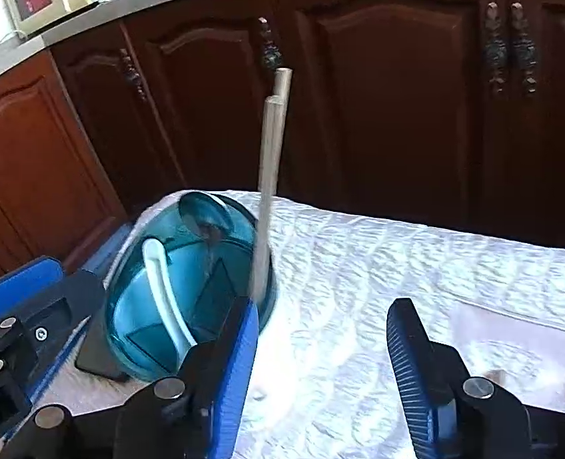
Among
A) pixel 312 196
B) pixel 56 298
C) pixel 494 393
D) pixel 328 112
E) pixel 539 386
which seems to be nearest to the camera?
pixel 494 393

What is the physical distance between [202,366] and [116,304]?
0.192 meters

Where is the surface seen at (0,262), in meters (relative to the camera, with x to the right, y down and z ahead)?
(-0.831, 0.106, 1.001)

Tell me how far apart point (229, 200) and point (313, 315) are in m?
0.137

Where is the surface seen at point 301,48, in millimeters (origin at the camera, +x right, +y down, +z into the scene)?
(30, -318, 678)

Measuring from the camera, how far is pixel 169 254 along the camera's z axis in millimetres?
292

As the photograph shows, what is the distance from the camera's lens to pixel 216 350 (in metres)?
0.099

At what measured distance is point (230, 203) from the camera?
0.260 m

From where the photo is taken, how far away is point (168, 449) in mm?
68

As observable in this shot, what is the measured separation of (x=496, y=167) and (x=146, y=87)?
79.6 cm

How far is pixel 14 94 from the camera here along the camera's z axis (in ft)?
3.099

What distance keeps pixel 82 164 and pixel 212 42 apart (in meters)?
0.694

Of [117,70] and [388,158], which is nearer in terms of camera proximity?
[388,158]

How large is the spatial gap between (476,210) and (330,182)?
0.308 meters

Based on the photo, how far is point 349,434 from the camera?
0.863 ft

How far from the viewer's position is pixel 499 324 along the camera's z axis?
26.8 centimetres

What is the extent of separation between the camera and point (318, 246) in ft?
1.165

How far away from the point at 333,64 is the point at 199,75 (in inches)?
12.26

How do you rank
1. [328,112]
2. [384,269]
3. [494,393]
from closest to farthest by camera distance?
[494,393], [384,269], [328,112]

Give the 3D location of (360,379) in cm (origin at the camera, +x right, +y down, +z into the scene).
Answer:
(5.8, 11.4, 29.4)

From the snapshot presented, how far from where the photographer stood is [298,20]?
25.18 inches

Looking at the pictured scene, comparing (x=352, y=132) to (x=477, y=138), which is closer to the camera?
(x=477, y=138)

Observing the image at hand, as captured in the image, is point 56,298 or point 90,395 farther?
point 90,395
